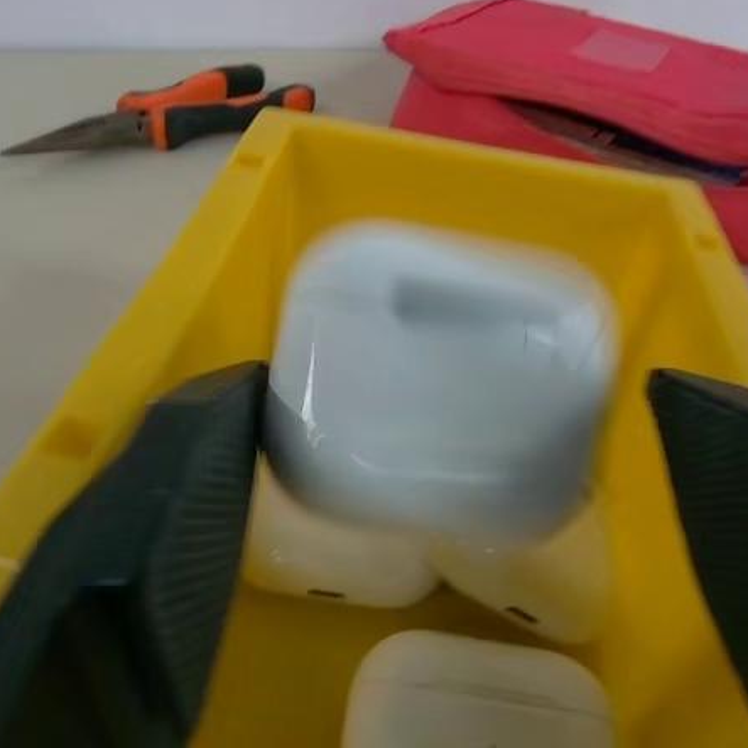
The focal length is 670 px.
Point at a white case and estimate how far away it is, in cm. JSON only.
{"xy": [428, 689], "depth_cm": 12.1}
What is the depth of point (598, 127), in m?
0.32
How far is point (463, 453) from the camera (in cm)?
9.1
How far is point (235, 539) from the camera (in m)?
0.08
